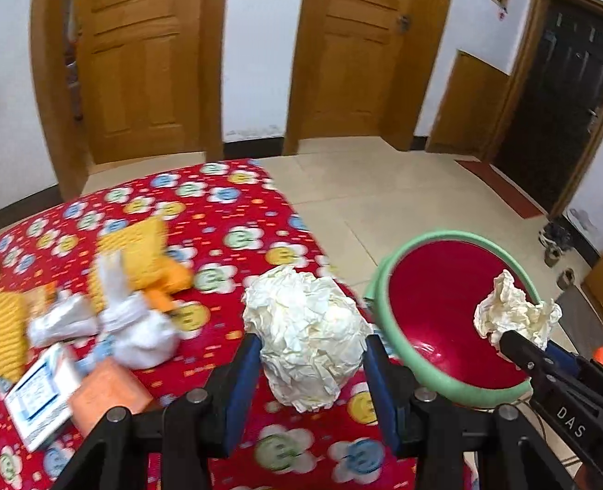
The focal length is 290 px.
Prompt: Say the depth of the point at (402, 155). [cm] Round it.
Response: 188

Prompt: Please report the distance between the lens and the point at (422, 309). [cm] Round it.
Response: 45

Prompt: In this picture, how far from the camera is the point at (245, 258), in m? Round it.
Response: 0.27

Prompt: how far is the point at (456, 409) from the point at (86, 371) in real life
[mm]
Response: 222

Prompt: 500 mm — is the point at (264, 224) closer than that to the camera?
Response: Yes.

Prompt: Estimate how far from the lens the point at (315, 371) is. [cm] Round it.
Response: 10

